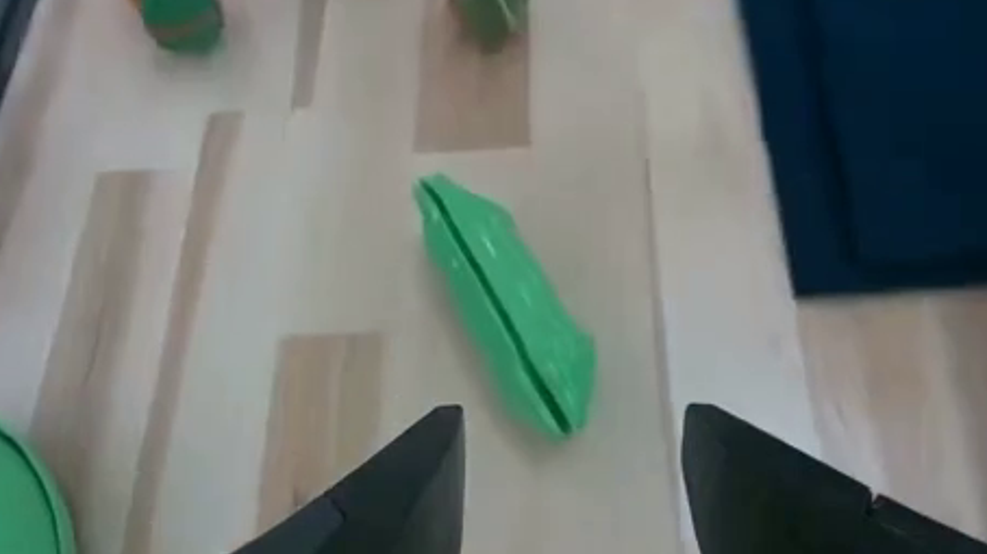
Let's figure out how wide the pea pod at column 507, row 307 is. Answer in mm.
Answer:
29 mm
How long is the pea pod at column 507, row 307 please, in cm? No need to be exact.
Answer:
9 cm
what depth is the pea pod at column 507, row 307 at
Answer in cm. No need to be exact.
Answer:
22 cm
